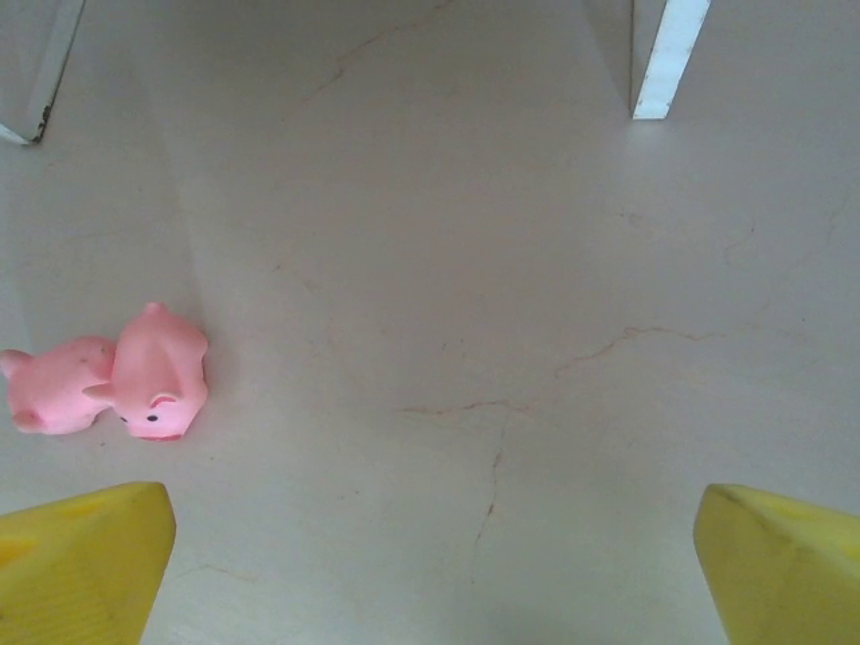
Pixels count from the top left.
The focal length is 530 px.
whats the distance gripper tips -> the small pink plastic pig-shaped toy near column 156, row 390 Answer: About 0.128 meters from the small pink plastic pig-shaped toy near column 156, row 390.
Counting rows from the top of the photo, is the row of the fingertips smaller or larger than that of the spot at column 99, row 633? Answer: The row number is smaller for the fingertips.
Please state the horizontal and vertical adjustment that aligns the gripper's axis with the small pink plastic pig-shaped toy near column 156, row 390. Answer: The in-plane displacement from the gripper axis to the small pink plastic pig-shaped toy near column 156, row 390 amounts to 0.095 meters left and 0.030 meters down.
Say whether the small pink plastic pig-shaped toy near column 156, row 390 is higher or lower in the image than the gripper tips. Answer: The small pink plastic pig-shaped toy near column 156, row 390 is higher in the image.
